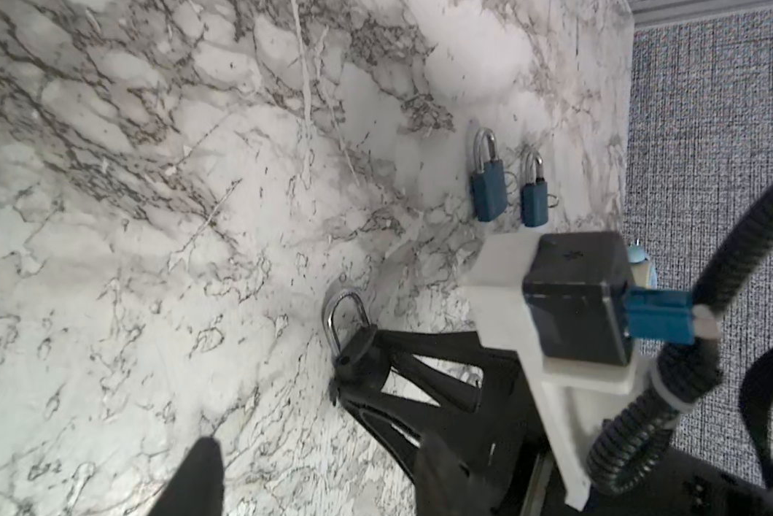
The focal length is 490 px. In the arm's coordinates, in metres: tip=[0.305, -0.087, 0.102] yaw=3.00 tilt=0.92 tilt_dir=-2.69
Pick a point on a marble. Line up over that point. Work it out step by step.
Marble: at (69, 33)
Spot straight below the gripper: (88, 351)
Error right in the image ~ -0.005 m
Error up in the image ~ 0.095 m
Image right, in the arm's axes = (cos(yaw), sin(yaw)) = (cos(3.00), sin(3.00)) = (-0.990, 0.141)
Image up, in the arm's axes = (-sin(yaw), cos(yaw)) = (-0.141, -0.990)
Move = error right * image right + error up * image up = -0.005 * (-0.990, 0.141) + 0.095 * (-0.141, -0.990) = (-0.008, -0.095) m
New position = tip + move = (0.305, -0.087) + (-0.008, -0.095) = (0.297, -0.182) m
Length of the move = sqrt((-0.008)**2 + (-0.095)**2) = 0.095 m
Lined up before moving (within 0.02 m)? 0.095 >= 0.02, so no
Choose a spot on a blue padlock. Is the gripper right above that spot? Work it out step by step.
Blue padlock: at (487, 179)
Spot straight below the gripper: (88, 351)
Error right in the image ~ 0.278 m
Error up in the image ~ 0.053 m
Image right, in the arm's axes = (cos(yaw), sin(yaw)) = (cos(3.00), sin(3.00)) = (-0.990, 0.141)
Image up, in the arm's axes = (-sin(yaw), cos(yaw)) = (-0.141, -0.990)
Move = error right * image right + error up * image up = 0.278 * (-0.990, 0.141) + 0.053 * (-0.141, -0.990) = (-0.283, -0.013) m
New position = tip + move = (0.305, -0.087) + (-0.283, -0.013) = (0.022, -0.100) m
Length of the move = sqrt((-0.283)**2 + (-0.013)**2) = 0.283 m
Lined up (within 0.02 m)? 0.283 >= 0.02, so no
